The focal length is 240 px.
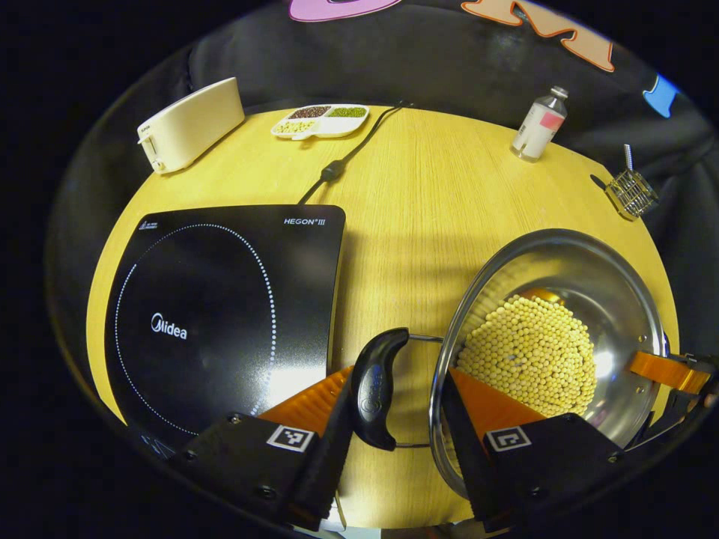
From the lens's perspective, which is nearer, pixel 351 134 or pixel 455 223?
pixel 455 223

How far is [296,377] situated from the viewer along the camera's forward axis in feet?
0.400

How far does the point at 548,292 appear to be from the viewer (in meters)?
0.174

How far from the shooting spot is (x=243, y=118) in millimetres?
399

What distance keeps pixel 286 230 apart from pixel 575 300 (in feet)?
0.902

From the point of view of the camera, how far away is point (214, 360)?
126 mm

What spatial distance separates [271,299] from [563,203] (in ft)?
1.393

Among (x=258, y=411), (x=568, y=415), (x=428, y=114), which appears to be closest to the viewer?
(x=568, y=415)

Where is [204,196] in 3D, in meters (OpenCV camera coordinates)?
(-0.233, -0.119, 0.285)

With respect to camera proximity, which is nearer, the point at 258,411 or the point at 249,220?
the point at 258,411

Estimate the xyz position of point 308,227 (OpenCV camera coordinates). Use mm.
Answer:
(-38, -35, 170)

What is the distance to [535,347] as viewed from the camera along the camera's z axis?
0.157 m

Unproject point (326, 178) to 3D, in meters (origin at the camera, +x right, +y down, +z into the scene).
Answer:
(-0.043, -0.121, 0.265)

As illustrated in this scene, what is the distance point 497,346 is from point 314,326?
144 millimetres

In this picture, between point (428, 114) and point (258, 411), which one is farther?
point (428, 114)

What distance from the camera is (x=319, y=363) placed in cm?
12.6

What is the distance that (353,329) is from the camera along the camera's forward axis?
18.7 cm

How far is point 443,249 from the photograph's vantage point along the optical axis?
8.82 inches

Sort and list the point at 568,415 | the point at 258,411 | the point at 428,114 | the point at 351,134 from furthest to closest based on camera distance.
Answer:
1. the point at 428,114
2. the point at 351,134
3. the point at 258,411
4. the point at 568,415

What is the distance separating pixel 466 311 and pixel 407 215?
156 mm

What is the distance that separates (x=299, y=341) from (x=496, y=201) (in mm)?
289

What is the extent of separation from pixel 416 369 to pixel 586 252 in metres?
0.187

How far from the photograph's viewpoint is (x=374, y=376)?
0.107 meters
